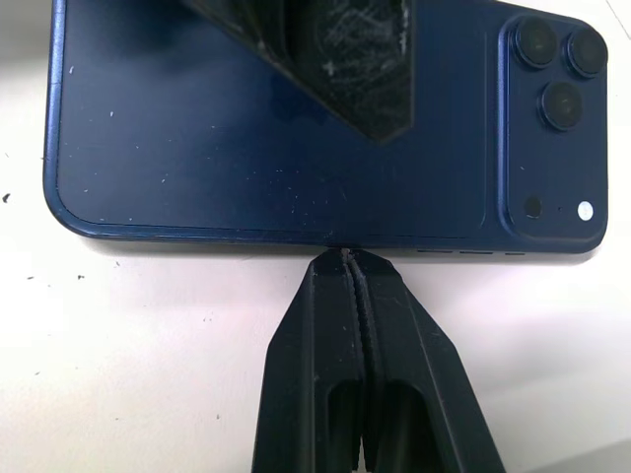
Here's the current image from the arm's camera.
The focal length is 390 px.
For pixel column 479, row 131 versus pixel column 180, row 163, the deeper object is pixel column 479, row 131.
Depth comparison of pixel column 138, row 52 and pixel column 484, row 288: the farther is pixel column 484, row 288.
The estimated distance from pixel column 479, row 131 to the phone at column 245, row 129 is 6.5 centimeters.
In camera coordinates, the phone at column 245, row 129 has a depth of 8.9 centimeters.
The straight-line distance between pixel column 138, row 52 and pixel column 400, row 232 is 7.3 centimeters.
Relative to the camera, pixel column 90, row 36 sits at a depth of 8.3 centimeters.
The z-distance from the camera to pixel column 206, row 413 is 9.7 centimeters.
